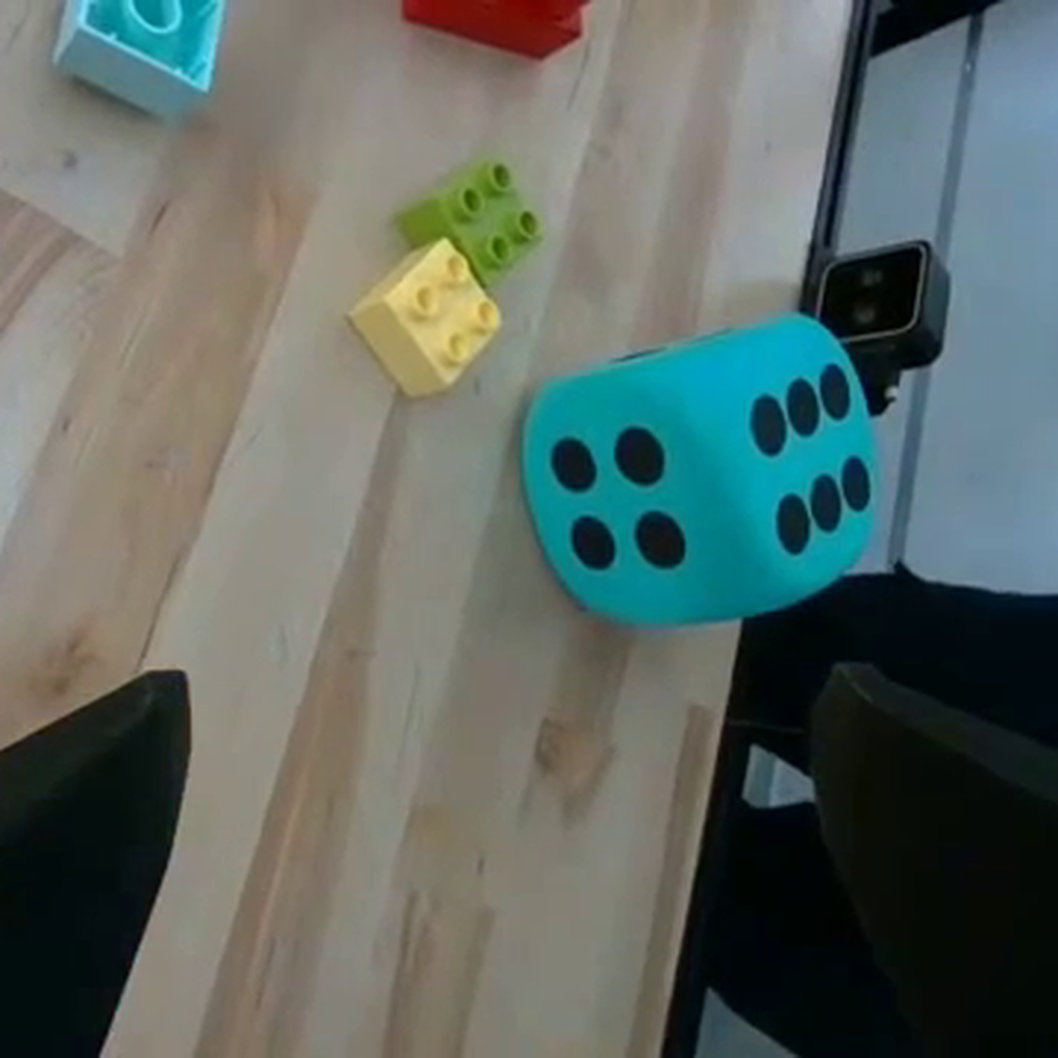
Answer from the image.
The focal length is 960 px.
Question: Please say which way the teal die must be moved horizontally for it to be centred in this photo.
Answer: left

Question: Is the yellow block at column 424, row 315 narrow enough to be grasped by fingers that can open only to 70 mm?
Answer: yes

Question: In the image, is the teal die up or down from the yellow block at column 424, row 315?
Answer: down

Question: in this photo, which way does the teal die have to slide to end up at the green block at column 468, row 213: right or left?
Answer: left

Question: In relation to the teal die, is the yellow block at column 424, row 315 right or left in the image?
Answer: left

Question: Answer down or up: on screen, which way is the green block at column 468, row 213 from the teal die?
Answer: up

